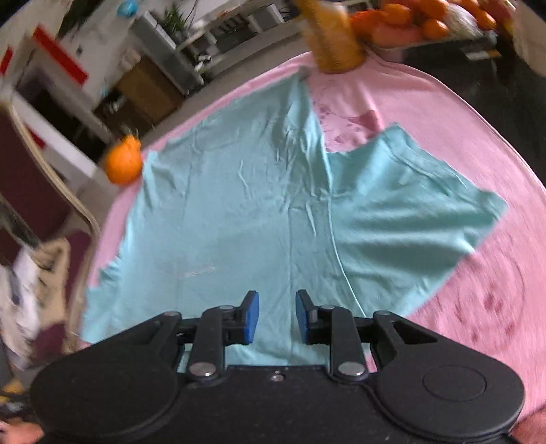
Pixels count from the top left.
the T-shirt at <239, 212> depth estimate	273 millimetres
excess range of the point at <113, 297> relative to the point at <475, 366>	273 millimetres
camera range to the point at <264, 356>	181 millimetres
